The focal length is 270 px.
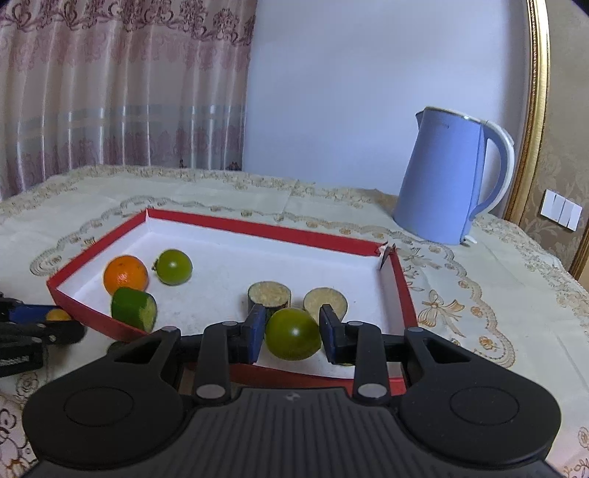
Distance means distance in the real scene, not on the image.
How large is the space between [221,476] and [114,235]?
31.3 cm

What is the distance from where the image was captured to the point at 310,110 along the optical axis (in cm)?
111.3

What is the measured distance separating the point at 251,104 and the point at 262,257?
1.173m

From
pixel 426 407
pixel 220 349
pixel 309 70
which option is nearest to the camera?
pixel 426 407

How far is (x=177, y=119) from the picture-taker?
3.295ft

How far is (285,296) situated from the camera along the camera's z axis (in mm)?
211

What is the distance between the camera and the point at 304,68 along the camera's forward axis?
104.0 cm

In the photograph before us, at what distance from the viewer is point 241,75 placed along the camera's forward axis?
45.95 inches

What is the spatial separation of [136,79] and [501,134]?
1134 mm

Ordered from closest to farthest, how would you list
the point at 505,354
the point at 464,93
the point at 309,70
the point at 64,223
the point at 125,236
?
the point at 505,354 → the point at 125,236 → the point at 64,223 → the point at 464,93 → the point at 309,70

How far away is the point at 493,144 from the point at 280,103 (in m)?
0.929

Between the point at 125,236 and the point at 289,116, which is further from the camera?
the point at 289,116

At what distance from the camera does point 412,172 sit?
446 mm

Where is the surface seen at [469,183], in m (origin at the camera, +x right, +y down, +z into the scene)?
(0.300, -0.103, 0.388)

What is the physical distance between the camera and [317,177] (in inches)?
48.07

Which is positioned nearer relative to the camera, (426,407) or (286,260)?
(426,407)

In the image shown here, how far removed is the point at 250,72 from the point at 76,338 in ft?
4.488

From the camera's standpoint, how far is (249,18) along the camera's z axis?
102.9 centimetres

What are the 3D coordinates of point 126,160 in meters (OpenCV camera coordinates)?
(-0.671, -0.340, 0.934)

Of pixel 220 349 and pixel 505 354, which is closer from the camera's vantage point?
pixel 220 349

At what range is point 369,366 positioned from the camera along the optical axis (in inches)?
2.66

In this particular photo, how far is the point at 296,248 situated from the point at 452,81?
3.093 ft

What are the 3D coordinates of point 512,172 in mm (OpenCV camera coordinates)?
(362, -119, 333)
